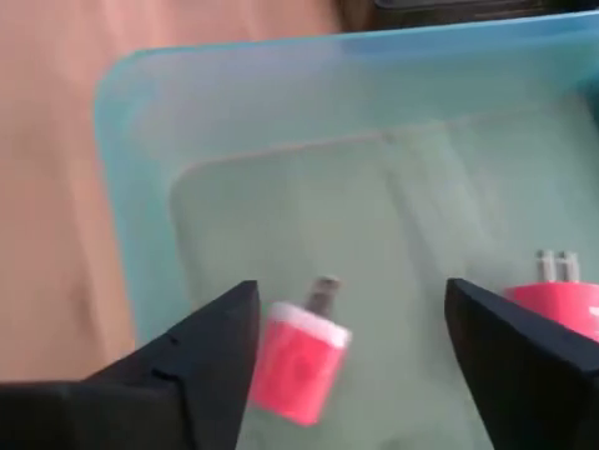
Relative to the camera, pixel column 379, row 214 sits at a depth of 19 cm.
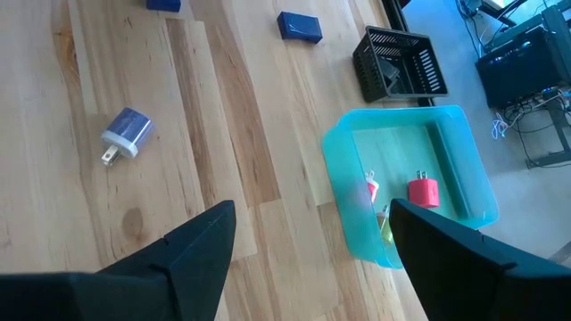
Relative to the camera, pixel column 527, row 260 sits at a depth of 6 cm.
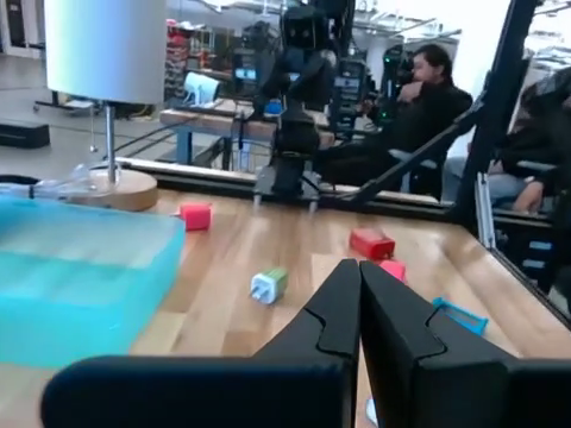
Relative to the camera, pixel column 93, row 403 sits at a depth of 4 cm.
